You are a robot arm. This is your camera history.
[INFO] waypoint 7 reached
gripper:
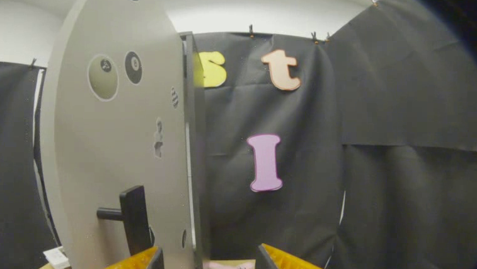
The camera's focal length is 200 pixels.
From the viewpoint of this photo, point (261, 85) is 98.8 cm away.
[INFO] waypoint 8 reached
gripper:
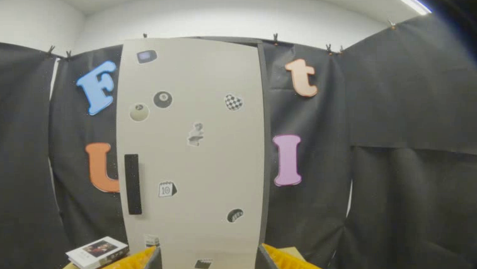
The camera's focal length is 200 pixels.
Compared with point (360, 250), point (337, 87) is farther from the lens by 31.7 cm.
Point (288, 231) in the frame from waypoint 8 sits 102.8 cm from the camera.
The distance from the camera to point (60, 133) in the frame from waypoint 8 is 87.2 cm.
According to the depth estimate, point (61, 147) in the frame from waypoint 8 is 86.0 cm from the camera.
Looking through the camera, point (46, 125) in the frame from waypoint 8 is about 83.0 cm away.
